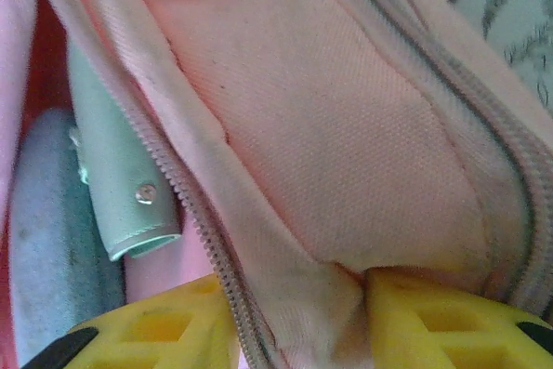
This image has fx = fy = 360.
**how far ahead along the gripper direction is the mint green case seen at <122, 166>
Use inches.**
0.8 in

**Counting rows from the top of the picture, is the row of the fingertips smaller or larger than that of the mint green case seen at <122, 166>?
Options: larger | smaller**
larger

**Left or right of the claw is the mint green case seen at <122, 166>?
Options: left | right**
left

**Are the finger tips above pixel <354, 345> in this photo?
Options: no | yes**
yes

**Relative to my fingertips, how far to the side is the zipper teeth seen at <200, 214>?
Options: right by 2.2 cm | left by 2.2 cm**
left by 2.2 cm

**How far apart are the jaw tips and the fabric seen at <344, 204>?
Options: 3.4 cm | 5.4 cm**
3.4 cm

